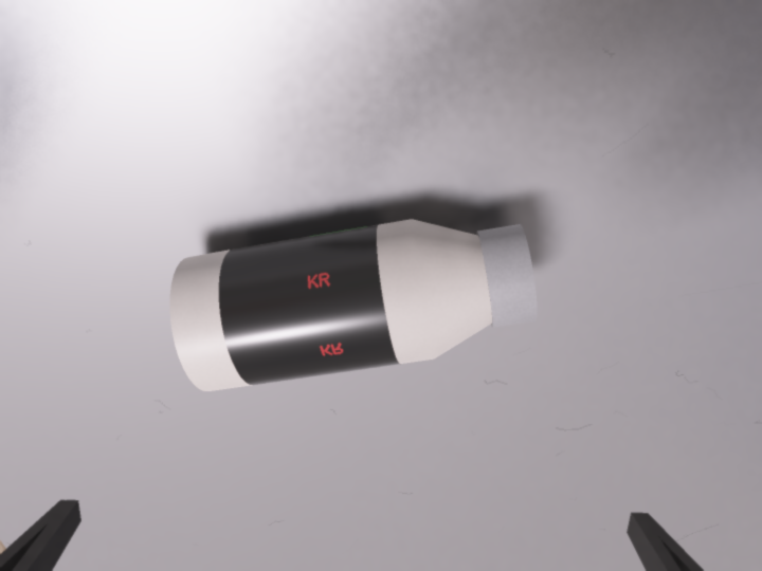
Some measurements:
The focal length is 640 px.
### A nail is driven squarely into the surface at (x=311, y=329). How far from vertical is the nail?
21 deg

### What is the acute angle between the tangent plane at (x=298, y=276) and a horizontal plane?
63 deg

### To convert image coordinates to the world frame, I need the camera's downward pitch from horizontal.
52 deg

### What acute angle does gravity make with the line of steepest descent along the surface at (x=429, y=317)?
63 deg

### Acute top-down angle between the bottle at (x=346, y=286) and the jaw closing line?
13 deg

